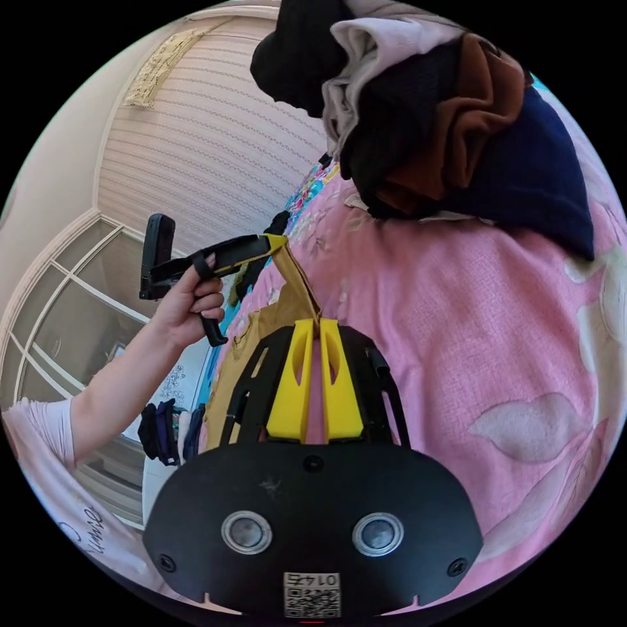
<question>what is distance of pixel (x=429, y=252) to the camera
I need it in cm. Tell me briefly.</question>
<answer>The range from the camera to pixel (x=429, y=252) is 10.5 centimeters.</answer>
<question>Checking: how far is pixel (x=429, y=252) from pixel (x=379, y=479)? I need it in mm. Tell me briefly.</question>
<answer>A straight line from pixel (x=429, y=252) to pixel (x=379, y=479) would be 128 millimeters long.</answer>
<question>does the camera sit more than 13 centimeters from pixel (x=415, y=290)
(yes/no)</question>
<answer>no</answer>
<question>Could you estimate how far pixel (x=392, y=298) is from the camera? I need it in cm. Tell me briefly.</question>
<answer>In camera coordinates, pixel (x=392, y=298) has a depth of 11.9 centimeters.</answer>
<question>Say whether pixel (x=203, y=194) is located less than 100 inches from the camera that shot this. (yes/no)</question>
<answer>yes</answer>
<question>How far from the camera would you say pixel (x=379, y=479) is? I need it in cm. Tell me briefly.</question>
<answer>Pixel (x=379, y=479) is at a depth of 3.8 centimeters.</answer>
